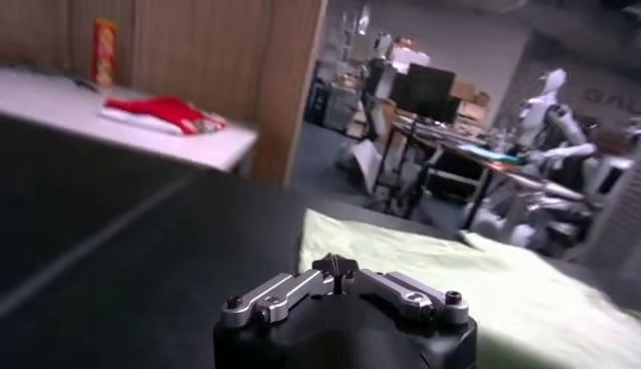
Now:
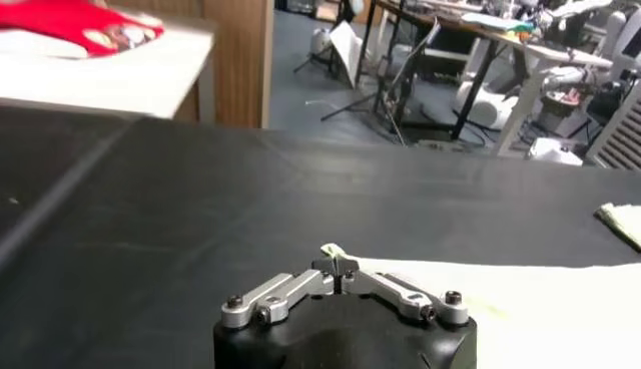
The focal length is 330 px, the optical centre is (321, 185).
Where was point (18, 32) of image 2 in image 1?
[148, 115]
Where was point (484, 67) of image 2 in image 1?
[482, 190]
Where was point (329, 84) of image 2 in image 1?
[348, 189]
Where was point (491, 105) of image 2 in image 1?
[493, 225]
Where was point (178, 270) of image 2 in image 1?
[221, 228]
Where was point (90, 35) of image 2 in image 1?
[185, 122]
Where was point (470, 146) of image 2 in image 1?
hidden
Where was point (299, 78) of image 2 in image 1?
[323, 181]
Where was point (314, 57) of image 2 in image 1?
[338, 165]
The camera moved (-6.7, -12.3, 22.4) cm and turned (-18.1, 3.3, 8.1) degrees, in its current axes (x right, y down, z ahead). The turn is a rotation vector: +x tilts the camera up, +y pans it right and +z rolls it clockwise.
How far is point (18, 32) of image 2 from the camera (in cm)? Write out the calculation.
In image 1: (148, 115)
Lens distortion: small
Corrected for the turn = (148, 115) rotated by (18.1, -3.3, -8.1) degrees = (83, 22)
Disparity in x = 83 - 18 = 65 px
Pixels from centre = 83 - 321 = -238 px
Depth = (focal length × move right - pixels from centre × move ahead) / disparity = (330 × (-6.7) - (-238) × 22.4) / 65 = (-2211 - (-5331.2)) / 65 = 3120.2 / 65 = 48.0 cm
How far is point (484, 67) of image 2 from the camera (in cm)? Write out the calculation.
In image 1: (482, 190)
Lens distortion: small
Corrected for the turn = (482, 190) rotated by (18.1, -3.3, -8.1) degrees = (459, 62)
Disparity in x = 459 - 484 = -25 px
Pixels from centre = 459 - 321 = 138 px
Depth = (focal length × move right - pixels from centre × move ahead) / disparity = (330 × (-6.7) - 138 × 22.4) / (-25) = (-2211 - 3091.2) / (-25) = -5302.2 / (-25) = 212.1 cm
